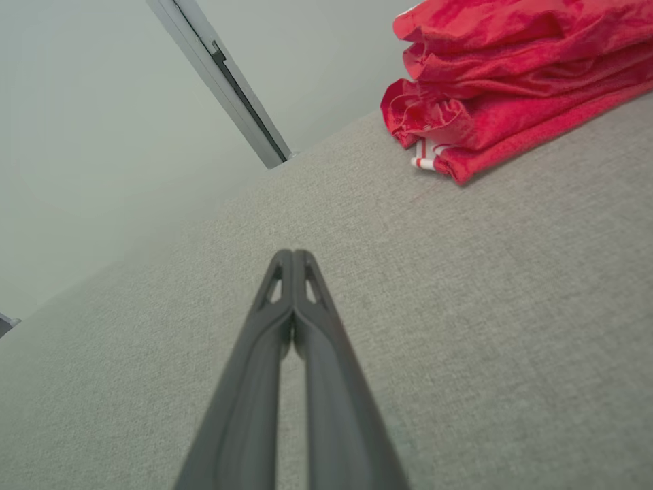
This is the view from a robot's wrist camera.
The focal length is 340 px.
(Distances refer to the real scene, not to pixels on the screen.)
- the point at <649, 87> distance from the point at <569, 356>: 19 cm
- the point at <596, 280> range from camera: 15 cm
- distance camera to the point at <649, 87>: 21 cm
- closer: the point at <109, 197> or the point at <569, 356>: the point at <569, 356>
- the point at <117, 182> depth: 69 cm
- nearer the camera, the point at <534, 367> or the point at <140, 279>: the point at <534, 367>
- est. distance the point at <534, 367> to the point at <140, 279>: 37 cm
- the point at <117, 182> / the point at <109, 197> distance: 5 cm
